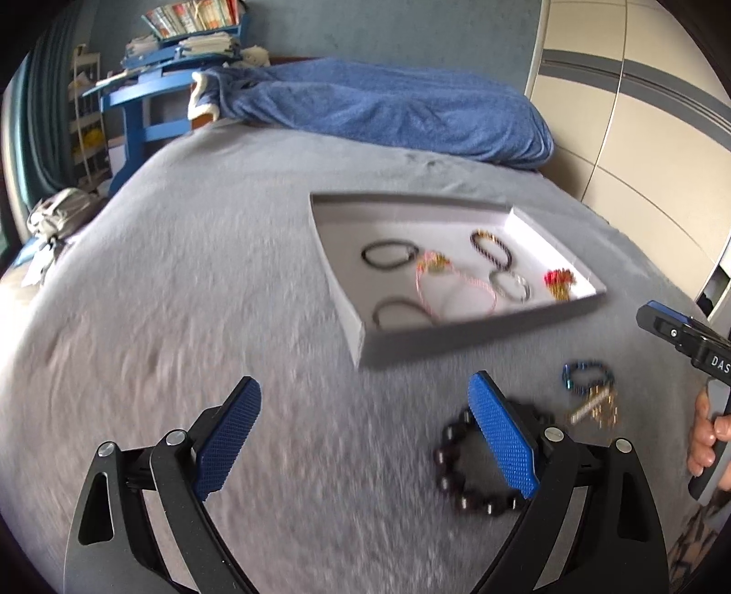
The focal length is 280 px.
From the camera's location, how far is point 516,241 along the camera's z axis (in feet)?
1.122

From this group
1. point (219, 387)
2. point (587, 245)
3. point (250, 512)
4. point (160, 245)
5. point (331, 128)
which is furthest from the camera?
point (331, 128)

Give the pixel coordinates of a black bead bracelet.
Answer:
(462, 480)

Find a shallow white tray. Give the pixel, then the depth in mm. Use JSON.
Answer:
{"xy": [472, 323], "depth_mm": 160}

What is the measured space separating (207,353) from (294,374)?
5.8 centimetres

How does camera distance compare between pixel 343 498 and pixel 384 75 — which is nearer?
pixel 343 498

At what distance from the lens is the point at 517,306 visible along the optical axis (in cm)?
23.4

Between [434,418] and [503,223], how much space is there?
0.325 metres

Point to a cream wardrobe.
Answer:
(640, 137)

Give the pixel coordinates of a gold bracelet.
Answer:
(594, 409)

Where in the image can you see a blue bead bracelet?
(587, 375)

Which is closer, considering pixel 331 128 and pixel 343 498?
pixel 343 498

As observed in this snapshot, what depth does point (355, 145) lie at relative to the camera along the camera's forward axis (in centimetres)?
66.0

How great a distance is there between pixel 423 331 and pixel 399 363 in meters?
0.029

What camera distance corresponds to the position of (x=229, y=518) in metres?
0.087

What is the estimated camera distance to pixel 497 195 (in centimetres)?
52.6

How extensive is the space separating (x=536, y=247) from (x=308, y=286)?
30.1 centimetres

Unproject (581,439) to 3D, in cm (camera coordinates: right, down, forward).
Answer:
(14.9, 9.5, 13.5)

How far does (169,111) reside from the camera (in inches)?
44.04

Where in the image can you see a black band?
(389, 255)

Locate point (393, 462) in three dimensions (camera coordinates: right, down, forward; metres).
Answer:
(0.013, 0.080, 0.124)

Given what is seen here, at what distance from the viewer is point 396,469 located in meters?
0.122

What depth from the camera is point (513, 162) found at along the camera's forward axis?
2.876 ft
